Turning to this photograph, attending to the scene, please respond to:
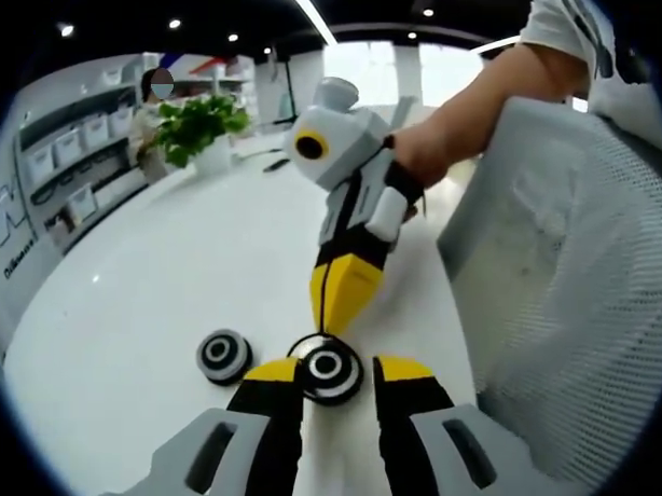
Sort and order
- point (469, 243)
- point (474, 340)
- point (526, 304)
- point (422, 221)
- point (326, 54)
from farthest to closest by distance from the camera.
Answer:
1. point (326, 54)
2. point (422, 221)
3. point (469, 243)
4. point (474, 340)
5. point (526, 304)

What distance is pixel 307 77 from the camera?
3.696 meters

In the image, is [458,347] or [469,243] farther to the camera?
[469,243]

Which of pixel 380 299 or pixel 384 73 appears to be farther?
pixel 384 73

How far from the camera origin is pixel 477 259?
0.677 ft

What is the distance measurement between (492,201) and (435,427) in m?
0.220

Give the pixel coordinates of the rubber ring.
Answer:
[304,344]

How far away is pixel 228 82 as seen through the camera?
281.2 centimetres

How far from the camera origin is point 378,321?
0.169 metres

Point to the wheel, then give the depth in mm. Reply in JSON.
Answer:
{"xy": [329, 371], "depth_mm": 122}

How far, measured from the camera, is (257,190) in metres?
0.456

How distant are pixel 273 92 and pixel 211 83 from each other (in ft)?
5.550

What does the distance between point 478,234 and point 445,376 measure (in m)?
0.156

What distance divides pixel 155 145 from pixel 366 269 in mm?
783

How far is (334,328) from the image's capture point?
0.423ft

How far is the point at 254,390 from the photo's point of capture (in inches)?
2.63

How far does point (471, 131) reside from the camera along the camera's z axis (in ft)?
0.603

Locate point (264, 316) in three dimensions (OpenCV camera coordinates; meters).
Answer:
(-0.057, 0.059, 0.185)

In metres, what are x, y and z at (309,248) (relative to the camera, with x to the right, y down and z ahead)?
(-0.024, 0.001, 0.260)
